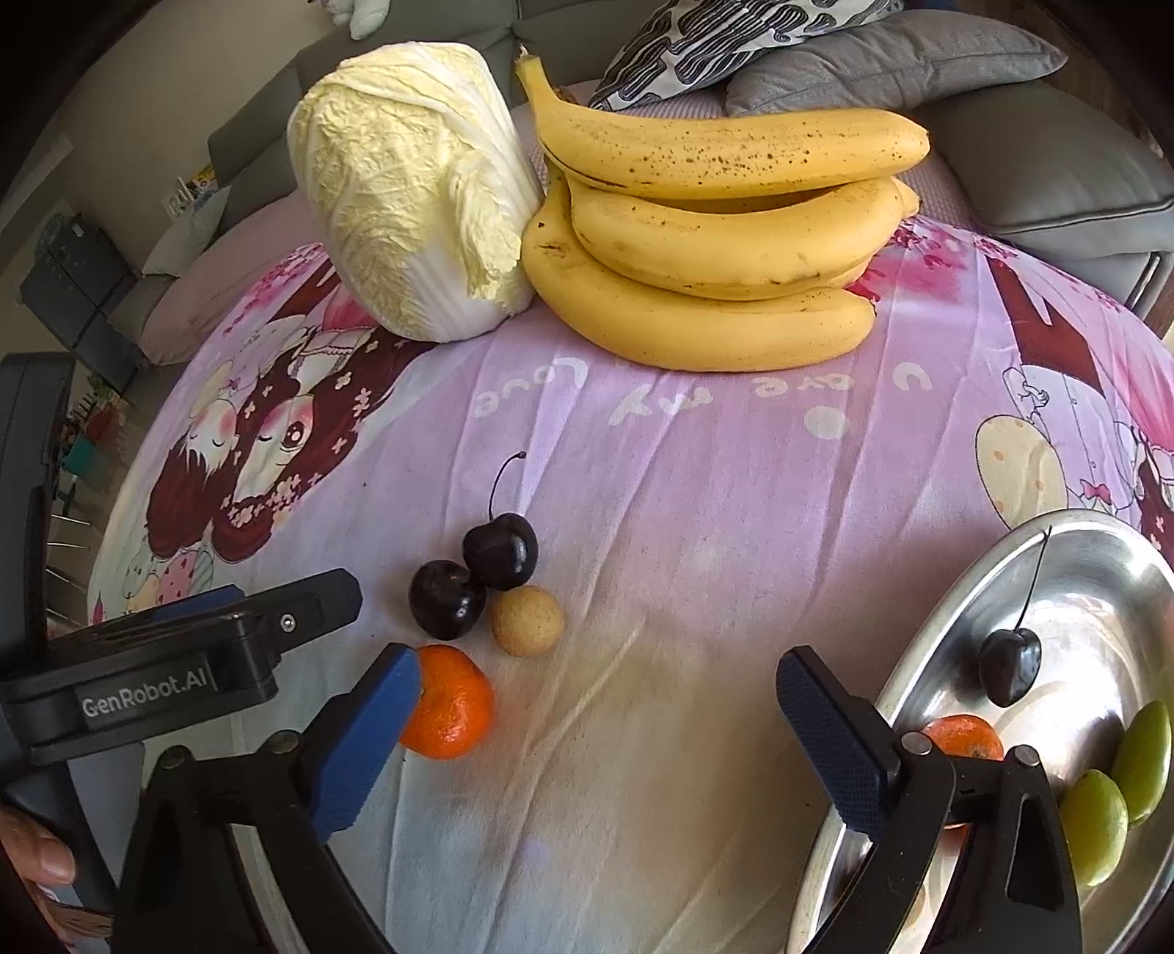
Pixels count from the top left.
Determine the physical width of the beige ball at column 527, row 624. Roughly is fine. Roughly 1 in.
